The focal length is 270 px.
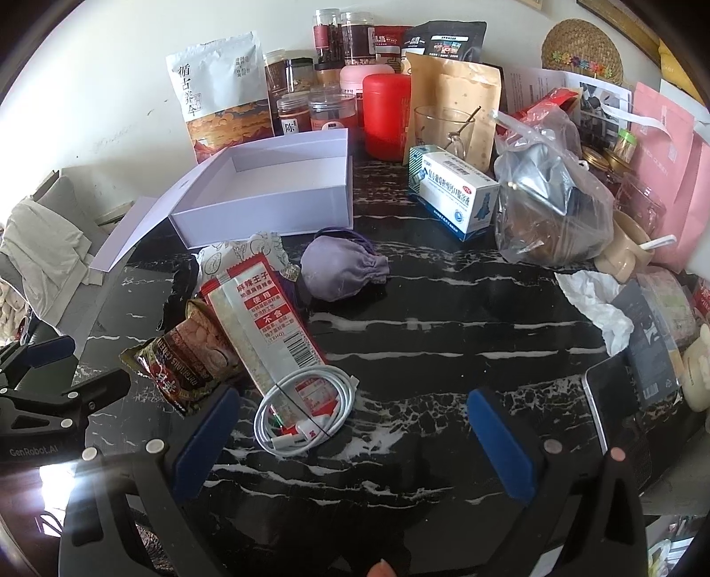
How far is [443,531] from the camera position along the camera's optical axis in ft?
0.43

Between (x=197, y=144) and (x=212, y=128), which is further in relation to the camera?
(x=197, y=144)

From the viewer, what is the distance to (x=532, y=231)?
0.22 metres

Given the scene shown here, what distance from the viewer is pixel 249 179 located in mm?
414

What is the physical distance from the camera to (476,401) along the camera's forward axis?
100mm

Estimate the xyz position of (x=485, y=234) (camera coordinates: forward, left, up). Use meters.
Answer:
(0.296, -0.162, 0.089)

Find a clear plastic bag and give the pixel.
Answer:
(555, 200)

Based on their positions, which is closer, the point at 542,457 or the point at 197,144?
the point at 542,457

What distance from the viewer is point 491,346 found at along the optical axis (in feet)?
0.69

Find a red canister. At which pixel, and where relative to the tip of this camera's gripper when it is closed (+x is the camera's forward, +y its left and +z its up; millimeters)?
[386,115], offset (222, -53, 338)

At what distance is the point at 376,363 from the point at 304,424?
2.92 inches

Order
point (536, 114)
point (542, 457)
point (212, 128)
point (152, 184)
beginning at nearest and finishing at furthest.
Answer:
point (542, 457) < point (536, 114) < point (212, 128) < point (152, 184)

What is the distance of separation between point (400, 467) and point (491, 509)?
0.08m

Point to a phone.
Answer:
(617, 409)

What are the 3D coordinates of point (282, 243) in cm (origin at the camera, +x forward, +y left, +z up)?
(30.5, 8.2, 7.4)

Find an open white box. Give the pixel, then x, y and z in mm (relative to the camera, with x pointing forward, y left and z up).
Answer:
(271, 195), at (266, 87, 118)

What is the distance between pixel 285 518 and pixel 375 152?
50.1 centimetres

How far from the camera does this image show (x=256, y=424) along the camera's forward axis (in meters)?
0.16

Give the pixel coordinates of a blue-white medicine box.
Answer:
(452,191)

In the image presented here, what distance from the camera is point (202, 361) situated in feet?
0.58

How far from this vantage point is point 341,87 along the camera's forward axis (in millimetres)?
399

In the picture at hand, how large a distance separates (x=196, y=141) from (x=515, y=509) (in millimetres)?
699
